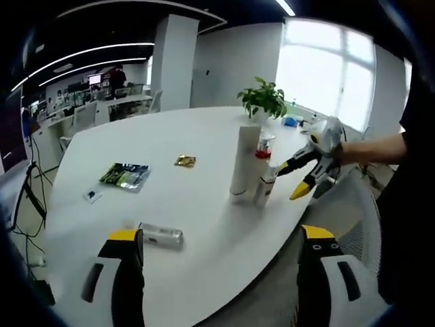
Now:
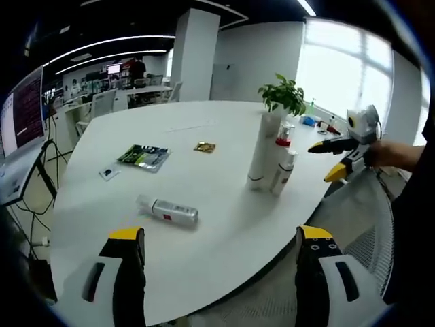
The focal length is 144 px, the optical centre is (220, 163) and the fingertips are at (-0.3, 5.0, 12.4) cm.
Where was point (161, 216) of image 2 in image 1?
[146, 239]
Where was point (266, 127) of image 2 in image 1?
[243, 141]
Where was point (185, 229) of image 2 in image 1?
[171, 250]
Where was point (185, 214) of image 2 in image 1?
[170, 236]
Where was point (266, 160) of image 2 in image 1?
[247, 174]
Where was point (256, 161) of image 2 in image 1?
[237, 176]
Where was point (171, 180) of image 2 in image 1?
[153, 200]
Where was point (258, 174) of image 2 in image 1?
[240, 188]
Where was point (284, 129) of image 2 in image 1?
[264, 141]
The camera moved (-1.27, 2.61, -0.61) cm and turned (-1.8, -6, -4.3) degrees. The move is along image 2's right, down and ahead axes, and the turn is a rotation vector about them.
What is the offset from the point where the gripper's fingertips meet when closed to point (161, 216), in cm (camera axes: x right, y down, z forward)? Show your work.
Match in image 1: (146, 239)
Lens distortion: too large to triangulate
Depth by eye ≈ 23.9 cm
Right of the camera ≈ -11.0 cm
Down from the camera ≈ 9.8 cm
Offset = (right, down, depth) - fingertips = (-11.0, 9.8, 23.9) - (-0.3, 5.0, 12.4) = (-10.7, 4.8, 11.5) cm
Between the fingers? no
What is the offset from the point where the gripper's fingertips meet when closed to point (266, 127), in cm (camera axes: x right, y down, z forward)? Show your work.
Match in image 1: (243, 141)
Lens distortion: too large to triangulate
Depth by eye ≈ 25.6 cm
Right of the camera ≈ 8.6 cm
Down from the camera ≈ -6.8 cm
Offset = (right, down, depth) - fingertips = (8.6, -6.8, 25.6) - (-0.3, 5.0, 12.4) = (8.9, -11.8, 13.2) cm
Between the fingers? no
